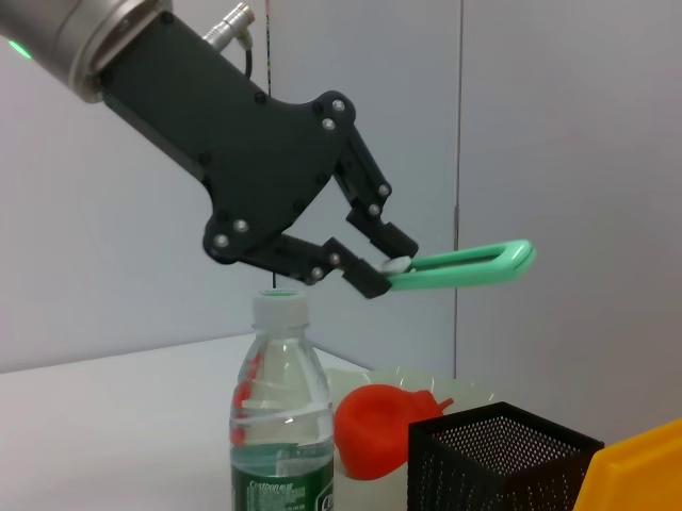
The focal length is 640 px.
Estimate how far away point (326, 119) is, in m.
0.268
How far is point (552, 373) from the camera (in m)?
0.575
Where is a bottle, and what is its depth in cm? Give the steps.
Position in the image: (280, 419)
Edges: (232, 400), (329, 400)
Size in pixels = 329 - 232 = 97 px
Physical size ≈ 5.5 cm
Depth = focal length × physical size / size in pixels = 640 × 5.5 / 97 = 36.3 cm
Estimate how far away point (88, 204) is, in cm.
84.4
